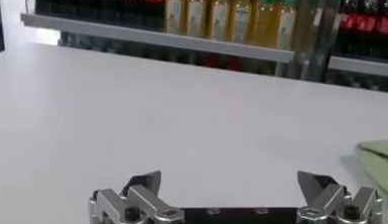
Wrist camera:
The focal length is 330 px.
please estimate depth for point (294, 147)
40.5 cm.
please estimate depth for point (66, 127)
39.0 cm.
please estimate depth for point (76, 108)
43.3 cm.
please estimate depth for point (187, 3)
105.8 cm.
